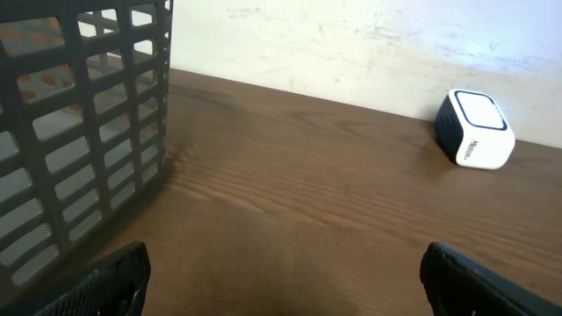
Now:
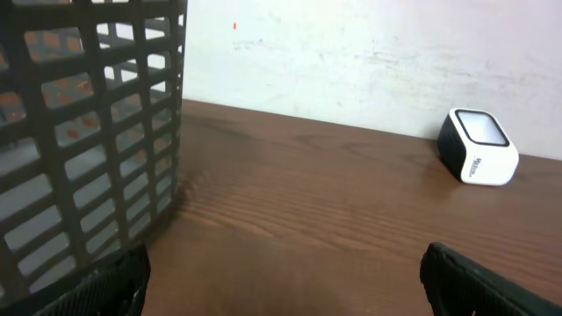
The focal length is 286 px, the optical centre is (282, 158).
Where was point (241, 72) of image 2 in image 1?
[236, 42]
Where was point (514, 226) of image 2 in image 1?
[505, 210]
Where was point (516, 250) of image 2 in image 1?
[506, 233]
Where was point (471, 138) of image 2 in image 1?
[469, 120]
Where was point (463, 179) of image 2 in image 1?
[458, 161]
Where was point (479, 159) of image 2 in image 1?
[476, 142]
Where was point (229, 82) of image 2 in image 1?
[223, 53]
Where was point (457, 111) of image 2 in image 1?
[456, 93]
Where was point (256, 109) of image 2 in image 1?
[251, 82]
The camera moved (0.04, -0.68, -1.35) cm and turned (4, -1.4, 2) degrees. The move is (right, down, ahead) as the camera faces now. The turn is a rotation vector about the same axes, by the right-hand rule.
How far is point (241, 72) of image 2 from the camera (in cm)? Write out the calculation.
Match in image 1: (236, 42)
Lens distortion: small
Without the rotation = (236, 42) rotated by (-4, 1.4, -2) degrees = (241, 67)
Disparity in y = 67 − 72 = -5 px, too small to triangulate
Depth by eye ≈ 59.0 cm
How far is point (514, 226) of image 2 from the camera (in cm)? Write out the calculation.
Match in image 1: (505, 210)
Lens distortion: small
Without the rotation = (505, 210) rotated by (-4, 1.4, -2) degrees = (522, 224)
Disparity in x = 522 − 514 = 8 px, too small to triangulate
Depth by eye ≈ 38.5 cm
